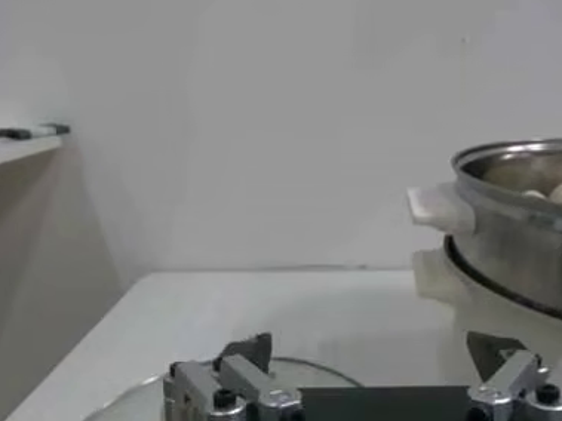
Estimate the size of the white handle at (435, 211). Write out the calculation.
Physical size ≈ 4.3 cm
Opposite edges: (411, 215), (470, 206)
Apparent size = √((470 - 411)² + (215 - 206)²) = 60 px
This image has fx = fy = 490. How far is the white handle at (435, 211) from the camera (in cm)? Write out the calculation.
Distance from the camera = focal length × physical size / apparent size = 490 × 4.3 / 60 = 35.1 cm
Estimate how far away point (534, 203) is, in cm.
29.5
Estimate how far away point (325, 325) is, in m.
0.58
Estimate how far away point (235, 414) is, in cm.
14.9
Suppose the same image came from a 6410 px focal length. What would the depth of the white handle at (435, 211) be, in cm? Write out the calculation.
Distance from the camera = focal length × physical size / apparent size = 6410 × 4.3 / 60 = 459.4 cm
